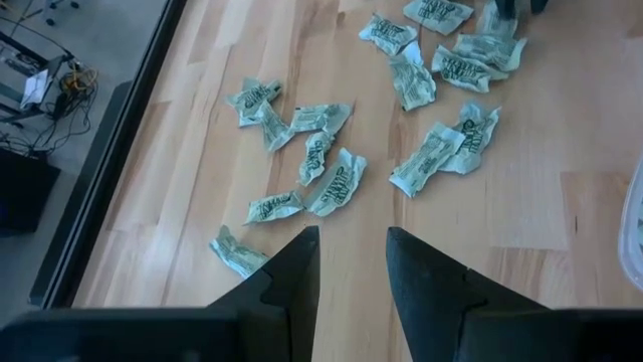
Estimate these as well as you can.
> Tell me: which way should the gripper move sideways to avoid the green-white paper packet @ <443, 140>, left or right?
left
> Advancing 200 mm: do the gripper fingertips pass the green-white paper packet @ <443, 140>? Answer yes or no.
yes
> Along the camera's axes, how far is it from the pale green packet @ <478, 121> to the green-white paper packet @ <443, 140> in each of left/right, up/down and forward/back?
24 mm left; 13 mm down; 2 mm forward
